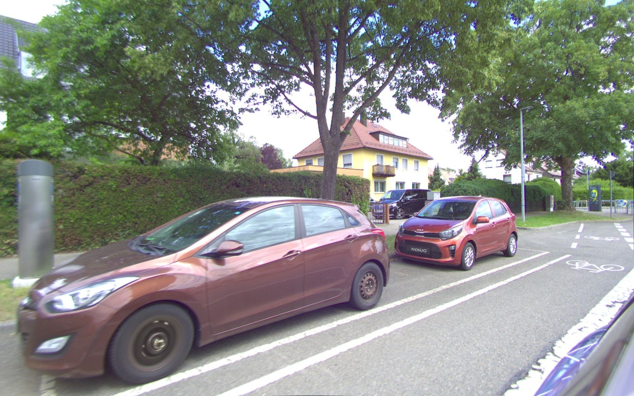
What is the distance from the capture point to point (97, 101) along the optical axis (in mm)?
8072

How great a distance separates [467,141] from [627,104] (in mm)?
9053

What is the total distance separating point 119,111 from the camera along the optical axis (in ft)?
31.2

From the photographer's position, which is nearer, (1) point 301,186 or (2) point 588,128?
(1) point 301,186

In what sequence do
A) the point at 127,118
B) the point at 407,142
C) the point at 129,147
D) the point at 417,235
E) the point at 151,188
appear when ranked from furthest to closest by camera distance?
the point at 407,142
the point at 129,147
the point at 127,118
the point at 151,188
the point at 417,235

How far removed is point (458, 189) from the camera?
21215 millimetres

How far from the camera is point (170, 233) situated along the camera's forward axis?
4.11 m

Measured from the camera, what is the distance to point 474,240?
22.7 ft

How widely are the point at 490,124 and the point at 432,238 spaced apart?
63.6 feet

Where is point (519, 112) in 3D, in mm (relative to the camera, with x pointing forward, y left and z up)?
(22386, -14129, 5359)

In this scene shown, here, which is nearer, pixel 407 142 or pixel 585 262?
pixel 585 262

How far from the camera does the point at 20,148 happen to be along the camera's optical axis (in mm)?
7074

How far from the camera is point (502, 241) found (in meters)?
7.68

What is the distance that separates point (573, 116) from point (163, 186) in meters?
20.8

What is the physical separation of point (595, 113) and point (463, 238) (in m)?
17.3

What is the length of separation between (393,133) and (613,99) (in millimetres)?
23836

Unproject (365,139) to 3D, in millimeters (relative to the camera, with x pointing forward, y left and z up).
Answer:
(36399, -5883, 5848)

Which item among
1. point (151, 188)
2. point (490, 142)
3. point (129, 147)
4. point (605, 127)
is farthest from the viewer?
point (490, 142)

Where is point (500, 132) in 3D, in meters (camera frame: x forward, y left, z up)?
(27.25, -15.59, 4.93)

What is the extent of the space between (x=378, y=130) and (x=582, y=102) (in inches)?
1037

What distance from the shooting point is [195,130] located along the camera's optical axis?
10.6 m

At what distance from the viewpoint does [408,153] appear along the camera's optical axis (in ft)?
132

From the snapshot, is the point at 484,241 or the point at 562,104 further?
the point at 562,104
